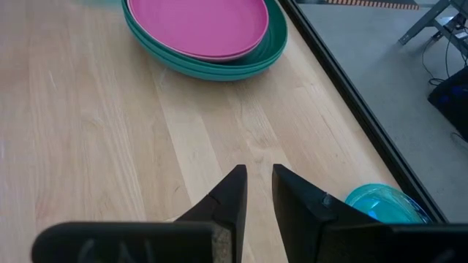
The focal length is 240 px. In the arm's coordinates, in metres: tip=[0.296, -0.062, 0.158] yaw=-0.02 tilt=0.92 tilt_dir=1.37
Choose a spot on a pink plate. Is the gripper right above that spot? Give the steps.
Pink plate: pixel (210, 29)
Spot straight below the gripper: (206, 231)
Error right in the picture ≈ -0.019 m
Error up in the picture ≈ 0.282 m
Picture right, in the arm's axes = (cos(yaw), sin(yaw)) = (cos(-0.02), sin(-0.02)) = (1.000, -0.020)
Picture up, in the arm's axes = (-sin(yaw), cos(yaw)) = (0.020, 1.000)
Move = error right · picture right + error up · picture up = -0.019 · (1.000, -0.020) + 0.282 · (0.020, 1.000) = (-0.013, 0.282) m
Goal = tip + move = (0.296, -0.062) + (-0.013, 0.282) = (0.283, 0.220) m
Length of the move = √((-0.013)² + 0.282²) = 0.282 m
Lined up (within 0.02 m)? 0.282 ≥ 0.02, so no
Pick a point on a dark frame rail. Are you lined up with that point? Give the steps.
Dark frame rail: pixel (410, 183)
Spot straight below the gripper: (206, 231)
Error right in the picture ≈ 0.292 m
Error up in the picture ≈ 0.073 m
Picture right, in the arm's axes = (cos(yaw), sin(yaw)) = (cos(-0.02), sin(-0.02)) = (1.000, -0.020)
Picture up, in the arm's axes = (-sin(yaw), cos(yaw)) = (0.020, 1.000)
Move = error right · picture right + error up · picture up = 0.292 · (1.000, -0.020) + 0.073 · (0.020, 1.000) = (0.293, 0.067) m
Goal = tip + move = (0.296, -0.062) + (0.293, 0.067) = (0.589, 0.005) m
Length of the move = √(0.293² + 0.067²) = 0.301 m
Lined up (within 0.02 m)? 0.301 ≥ 0.02, so no
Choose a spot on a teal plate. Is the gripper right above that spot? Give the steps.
Teal plate: pixel (376, 199)
Spot straight below the gripper: (206, 231)
Error right in the picture ≈ 0.232 m
Error up in the picture ≈ 0.049 m
Picture right, in the arm's axes = (cos(yaw), sin(yaw)) = (cos(-0.02), sin(-0.02)) = (1.000, -0.020)
Picture up, in the arm's axes = (-sin(yaw), cos(yaw)) = (0.020, 1.000)
Move = error right · picture right + error up · picture up = 0.232 · (1.000, -0.020) + 0.049 · (0.020, 1.000) = (0.233, 0.044) m
Goal = tip + move = (0.296, -0.062) + (0.233, 0.044) = (0.529, -0.018) m
Length of the move = √(0.233² + 0.044²) = 0.237 m
Lined up (within 0.02 m)? 0.237 ≥ 0.02, so no
